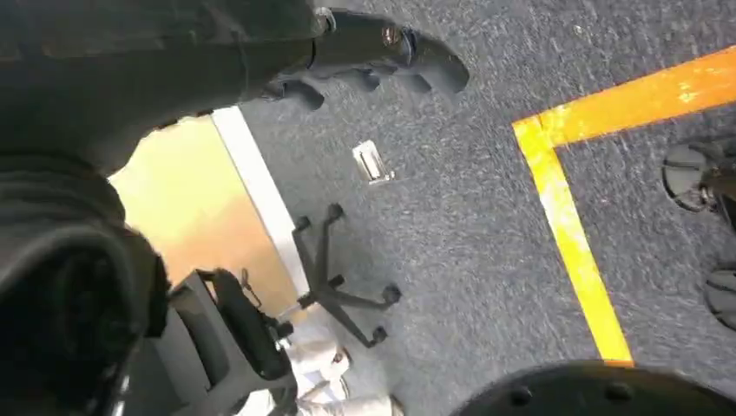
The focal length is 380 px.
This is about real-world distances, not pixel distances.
**Question:** What's the distance between point (372,367) and point (489,369)? No need to be exact.
**Answer:** 24 centimetres

**Question:** What's the distance between point (413,153) and point (710,120)? No need to be exact.
**Answer:** 25 centimetres

**Question:** What's the distance between point (508,224) and point (523,132)? No need to be exact.
**Answer:** 9 centimetres

**Question:** what is distance of point (523,132) to the camera
No need to be exact.
**Answer:** 33 centimetres

**Question:** Please verify whether the lens is less than 30 centimetres from point (413,153).
**Answer:** no

**Question:** Depth-wise, which is further back, point (489,369) or point (372,367)?
**Answer:** point (372,367)

